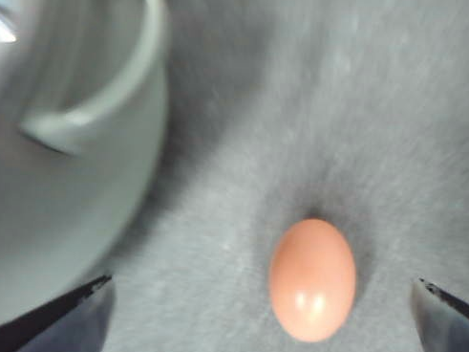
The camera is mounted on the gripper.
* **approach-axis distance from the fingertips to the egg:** 0.059 m
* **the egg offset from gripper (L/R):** right 0.019 m
